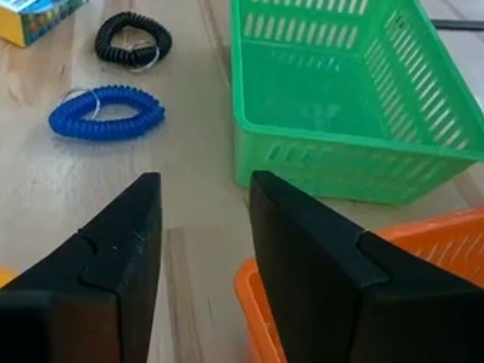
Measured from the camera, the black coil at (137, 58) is 11 inches away.
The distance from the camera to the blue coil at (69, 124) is 10 inches.
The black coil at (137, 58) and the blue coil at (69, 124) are 3 inches apart.
